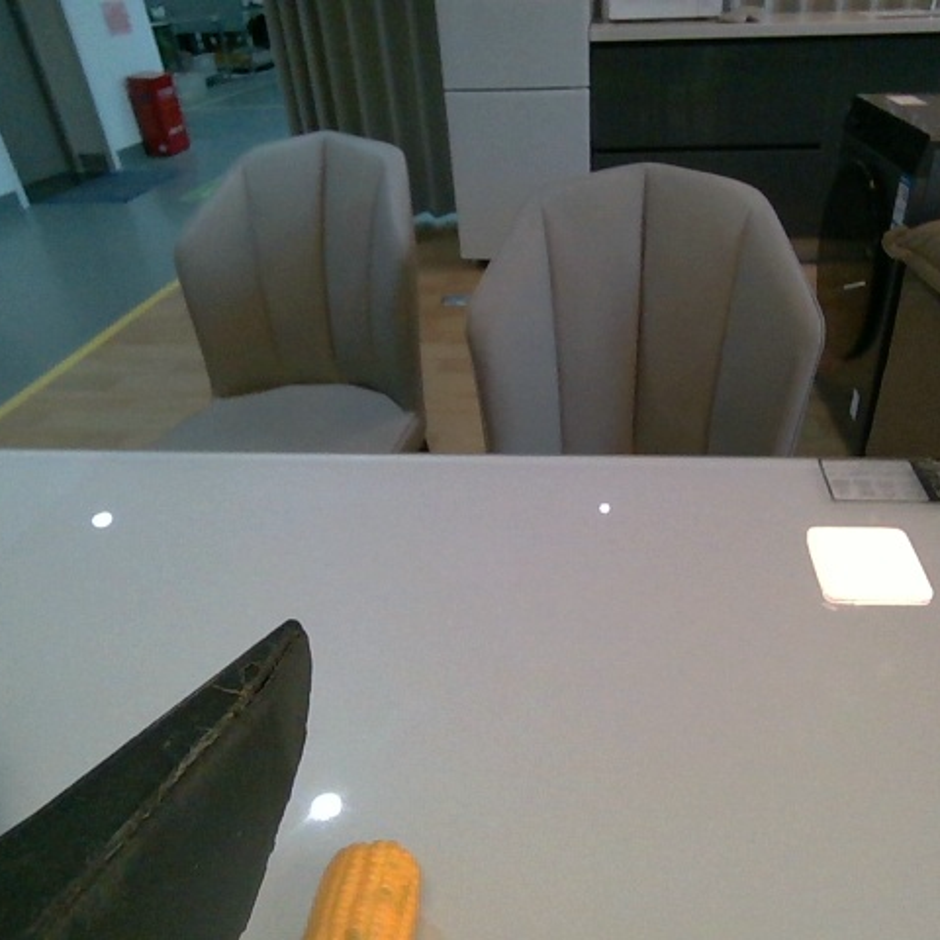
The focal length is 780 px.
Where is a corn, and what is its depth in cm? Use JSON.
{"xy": [365, 892], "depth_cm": 37.0}
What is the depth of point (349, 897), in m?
0.37
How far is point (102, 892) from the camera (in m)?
0.06
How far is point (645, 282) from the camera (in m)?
1.00
